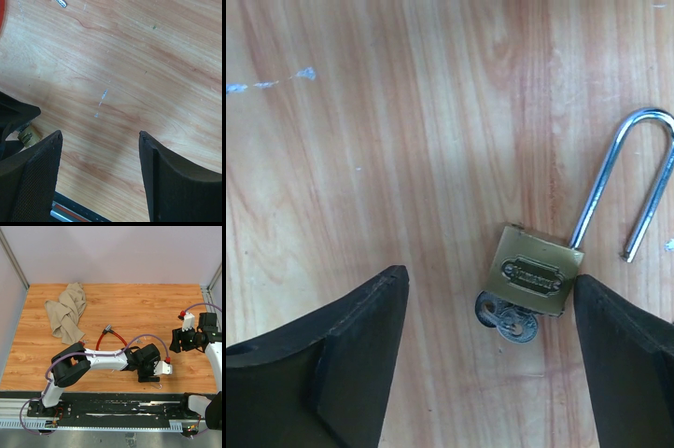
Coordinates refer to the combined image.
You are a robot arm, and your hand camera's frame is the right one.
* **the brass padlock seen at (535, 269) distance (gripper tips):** 17 mm
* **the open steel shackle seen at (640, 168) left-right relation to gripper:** right
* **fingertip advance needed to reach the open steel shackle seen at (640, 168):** 27 mm
